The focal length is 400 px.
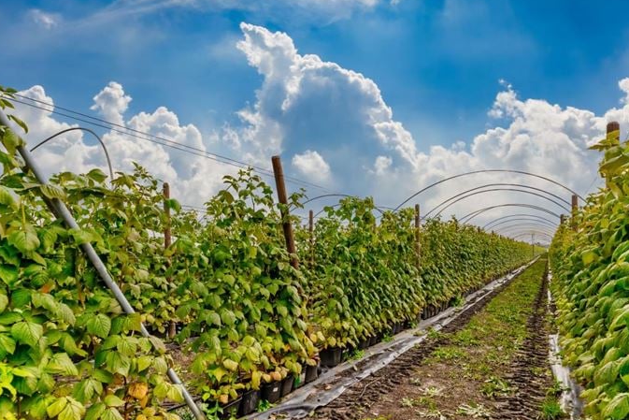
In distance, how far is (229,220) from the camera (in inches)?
143

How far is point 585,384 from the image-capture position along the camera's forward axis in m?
3.87

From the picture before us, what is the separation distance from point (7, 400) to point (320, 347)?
129 inches

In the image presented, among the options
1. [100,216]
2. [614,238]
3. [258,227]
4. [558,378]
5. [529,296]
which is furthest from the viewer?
[529,296]

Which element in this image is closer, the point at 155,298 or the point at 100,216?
the point at 100,216

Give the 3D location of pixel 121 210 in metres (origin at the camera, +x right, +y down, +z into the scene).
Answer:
(-1.29, 0.03, 2.83)

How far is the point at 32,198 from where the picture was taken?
2.45 meters

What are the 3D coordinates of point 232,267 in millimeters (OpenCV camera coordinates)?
(-720, 527, 3610)

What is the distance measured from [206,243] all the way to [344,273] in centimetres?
226

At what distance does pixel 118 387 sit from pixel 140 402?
18 centimetres

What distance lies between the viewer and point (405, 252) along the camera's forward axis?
24.2 ft

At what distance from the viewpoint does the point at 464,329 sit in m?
6.95

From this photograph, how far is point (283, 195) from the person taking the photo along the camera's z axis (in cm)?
442

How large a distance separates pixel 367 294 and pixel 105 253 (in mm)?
3858

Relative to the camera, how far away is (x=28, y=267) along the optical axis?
228 cm

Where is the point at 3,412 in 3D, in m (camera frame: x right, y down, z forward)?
(-1.55, 1.03, 2.04)

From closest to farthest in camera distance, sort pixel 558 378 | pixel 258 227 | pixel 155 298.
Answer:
pixel 258 227, pixel 558 378, pixel 155 298

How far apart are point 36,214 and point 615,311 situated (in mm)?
3316

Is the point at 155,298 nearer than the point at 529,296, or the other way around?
the point at 155,298

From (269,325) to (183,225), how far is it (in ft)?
4.55

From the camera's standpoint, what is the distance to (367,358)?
5.44m

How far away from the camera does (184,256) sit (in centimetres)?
543

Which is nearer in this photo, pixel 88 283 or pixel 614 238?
pixel 614 238
